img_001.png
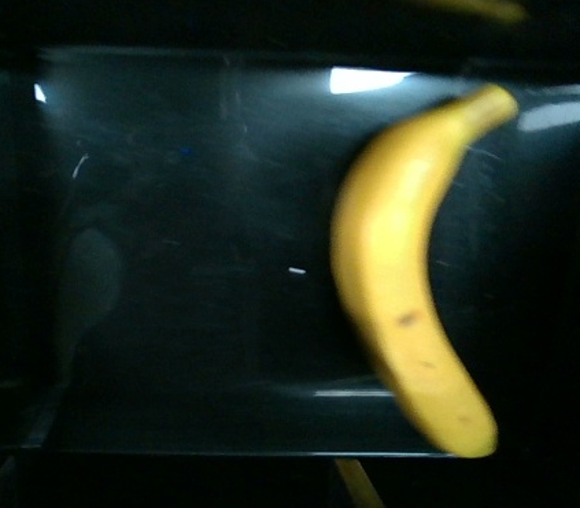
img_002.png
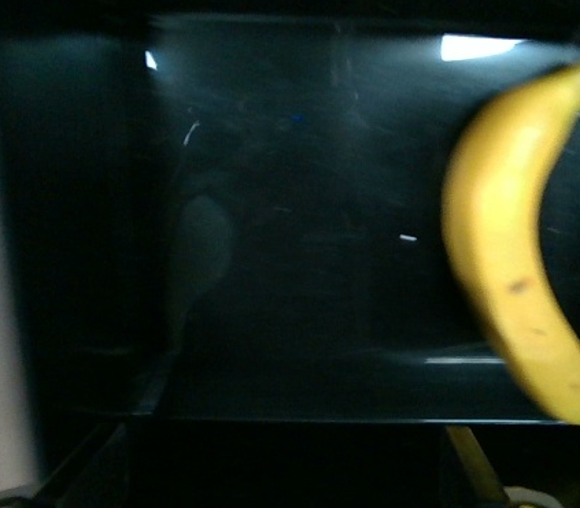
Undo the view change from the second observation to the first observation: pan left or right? left
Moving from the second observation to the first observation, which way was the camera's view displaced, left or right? right
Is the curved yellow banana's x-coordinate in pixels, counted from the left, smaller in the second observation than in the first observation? no
